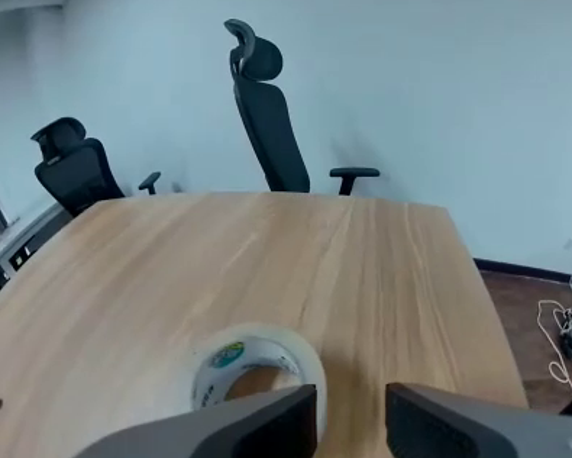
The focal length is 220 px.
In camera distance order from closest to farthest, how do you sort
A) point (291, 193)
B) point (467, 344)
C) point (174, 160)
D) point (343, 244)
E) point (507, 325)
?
point (467, 344) < point (343, 244) < point (291, 193) < point (507, 325) < point (174, 160)

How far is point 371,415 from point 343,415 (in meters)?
0.024

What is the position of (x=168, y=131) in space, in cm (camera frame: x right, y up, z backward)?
(-79.0, 65.6, -143.2)

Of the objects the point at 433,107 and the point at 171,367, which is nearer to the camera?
the point at 171,367

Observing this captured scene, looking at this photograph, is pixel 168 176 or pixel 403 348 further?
pixel 168 176

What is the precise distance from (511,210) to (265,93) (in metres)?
1.446

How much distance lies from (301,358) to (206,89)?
1476 mm

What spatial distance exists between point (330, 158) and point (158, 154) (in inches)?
47.96

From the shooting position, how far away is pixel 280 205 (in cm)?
49.5

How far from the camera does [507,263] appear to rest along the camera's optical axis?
1043 mm

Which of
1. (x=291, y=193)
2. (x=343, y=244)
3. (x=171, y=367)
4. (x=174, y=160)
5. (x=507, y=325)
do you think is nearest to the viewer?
(x=171, y=367)

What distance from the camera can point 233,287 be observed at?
0.977 feet

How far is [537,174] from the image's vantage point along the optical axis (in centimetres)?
73.4

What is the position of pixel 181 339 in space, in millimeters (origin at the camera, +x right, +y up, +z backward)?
(-128, -123, -236)

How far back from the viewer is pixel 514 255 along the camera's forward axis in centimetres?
100.0

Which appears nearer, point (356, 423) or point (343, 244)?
point (356, 423)

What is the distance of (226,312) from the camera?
0.262m

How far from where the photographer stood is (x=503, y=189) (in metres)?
0.875

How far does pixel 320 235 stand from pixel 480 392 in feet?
1.039

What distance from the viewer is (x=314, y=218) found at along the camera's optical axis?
1.406 feet

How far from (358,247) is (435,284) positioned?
13.3cm

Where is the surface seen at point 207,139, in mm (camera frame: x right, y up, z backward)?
(-495, 556, -1383)

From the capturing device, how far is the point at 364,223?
0.390 m
